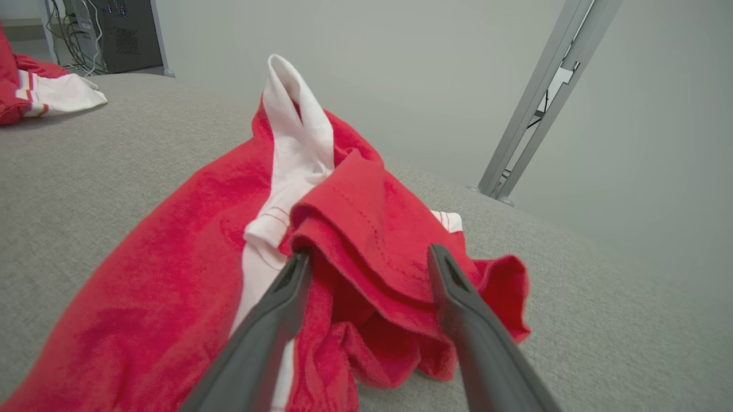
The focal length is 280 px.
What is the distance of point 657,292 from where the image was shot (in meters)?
0.241

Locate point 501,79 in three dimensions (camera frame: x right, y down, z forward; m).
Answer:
(0.235, -0.259, 0.488)

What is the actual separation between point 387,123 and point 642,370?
1.871 feet

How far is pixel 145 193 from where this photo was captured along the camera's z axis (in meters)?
0.201

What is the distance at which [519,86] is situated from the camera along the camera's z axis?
482 millimetres

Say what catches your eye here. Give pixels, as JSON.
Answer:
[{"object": "garment", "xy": [188, 245]}]

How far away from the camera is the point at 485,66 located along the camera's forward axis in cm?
48.9

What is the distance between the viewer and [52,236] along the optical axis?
0.160 metres

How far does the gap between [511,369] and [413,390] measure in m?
0.085

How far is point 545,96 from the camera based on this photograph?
47.9 cm

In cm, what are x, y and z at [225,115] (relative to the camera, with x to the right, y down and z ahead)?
(-17.6, -14.0, 34.8)

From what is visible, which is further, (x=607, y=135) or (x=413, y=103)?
(x=413, y=103)

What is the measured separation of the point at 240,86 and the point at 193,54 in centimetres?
17.5

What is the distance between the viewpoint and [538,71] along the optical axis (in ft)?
1.513

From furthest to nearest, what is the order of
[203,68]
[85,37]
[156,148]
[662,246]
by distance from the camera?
[85,37] > [203,68] > [662,246] > [156,148]

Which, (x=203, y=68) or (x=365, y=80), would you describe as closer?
(x=365, y=80)

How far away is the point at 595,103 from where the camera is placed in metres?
0.450

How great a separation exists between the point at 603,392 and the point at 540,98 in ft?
1.605
